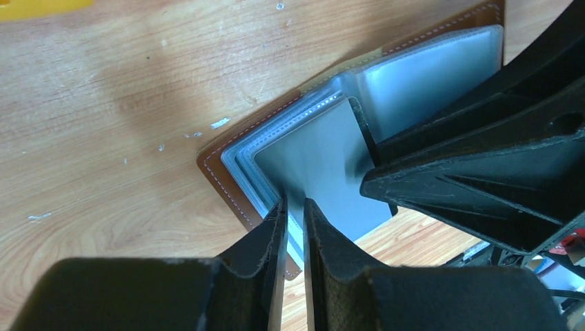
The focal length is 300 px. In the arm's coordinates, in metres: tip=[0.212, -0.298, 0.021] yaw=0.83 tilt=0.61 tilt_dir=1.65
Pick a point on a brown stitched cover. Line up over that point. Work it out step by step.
Brown stitched cover: at (240, 205)
Spot straight below the gripper: (282, 188)
Offset right in the image ≈ -0.024 m
Offset up in the image ≈ -0.002 m
Image right, in the arm's axes = (cos(yaw), sin(yaw)) = (cos(0.83), sin(0.83)) = (0.675, 0.738)
Image up, in the arm's axes = (-sin(yaw), cos(yaw)) = (-0.738, 0.675)
Move = offset right × image right + offset up × image up = -0.024 × (0.675, 0.738) + (-0.002) × (-0.738, 0.675) = (-0.015, -0.019) m
New position = tip + move = (0.212, -0.298) + (-0.015, -0.019) = (0.197, -0.317) m
Distance to move = √((-0.015)² + (-0.019)²) = 0.024 m
Lined up before the move (within 0.02 m)? 0.024 ≥ 0.02, so no
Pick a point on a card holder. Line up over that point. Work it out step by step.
Card holder: at (238, 178)
Spot straight below the gripper: (282, 188)
Offset right in the image ≈ -0.025 m
Offset up in the image ≈ 0.016 m
Image right, in the arm's axes = (cos(yaw), sin(yaw)) = (cos(0.83), sin(0.83)) = (0.675, 0.738)
Image up, in the arm's axes = (-sin(yaw), cos(yaw)) = (-0.738, 0.675)
Move = offset right × image right + offset up × image up = -0.025 × (0.675, 0.738) + 0.016 × (-0.738, 0.675) = (-0.029, -0.008) m
New position = tip + move = (0.212, -0.298) + (-0.029, -0.008) = (0.183, -0.306) m
Distance to move = √((-0.029)² + (-0.008)²) = 0.030 m
Lined up before the move (within 0.02 m)? 0.030 ≥ 0.02, so no
